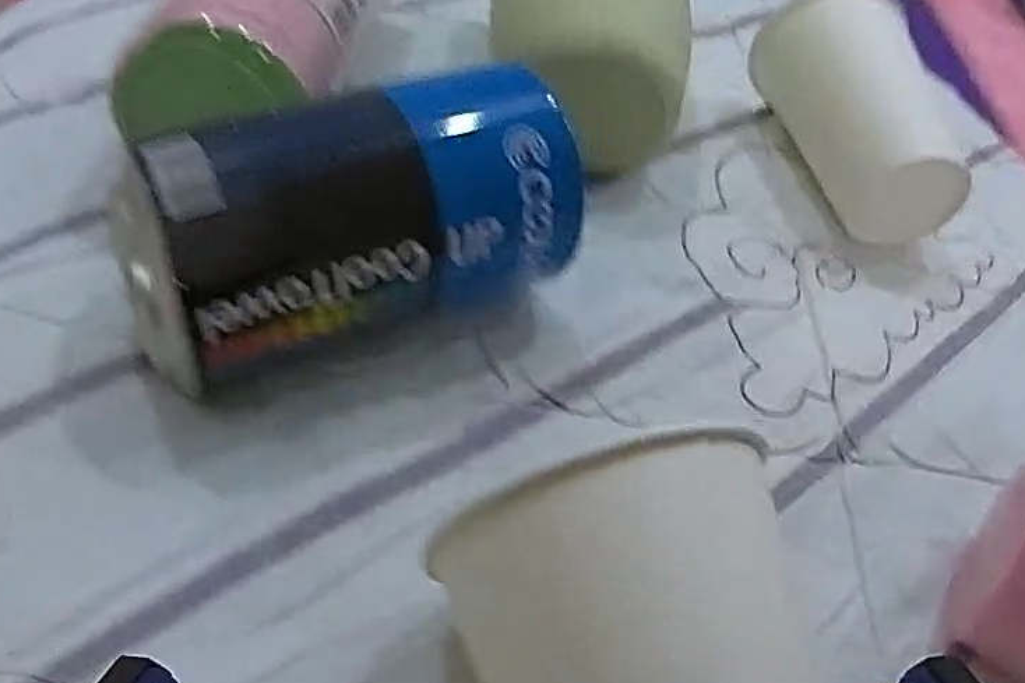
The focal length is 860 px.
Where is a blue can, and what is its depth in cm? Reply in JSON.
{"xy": [275, 238], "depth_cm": 17.7}
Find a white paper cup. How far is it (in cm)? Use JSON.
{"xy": [617, 591], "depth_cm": 13.6}
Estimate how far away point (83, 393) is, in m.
0.199
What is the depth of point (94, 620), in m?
0.168
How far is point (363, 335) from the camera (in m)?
0.210
